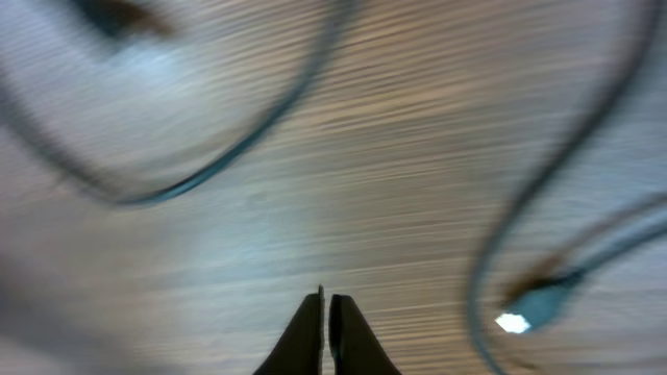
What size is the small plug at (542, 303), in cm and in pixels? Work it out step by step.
True size ≈ 5.5 cm
Edges: (505, 329), (582, 276)
Apparent size = sqrt((582 - 505)^2 + (329 - 276)^2) = 93 px
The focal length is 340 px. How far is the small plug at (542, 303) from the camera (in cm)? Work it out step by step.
Distance = focal length * true size / apparent size = 340 * 5.5 / 93 = 20.1 cm
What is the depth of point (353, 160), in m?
0.162
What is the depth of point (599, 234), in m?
0.168
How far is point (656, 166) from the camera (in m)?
0.148
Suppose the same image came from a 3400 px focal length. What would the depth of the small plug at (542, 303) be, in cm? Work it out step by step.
Distance = focal length * true size / apparent size = 3400 * 5.5 / 93 = 201.1 cm
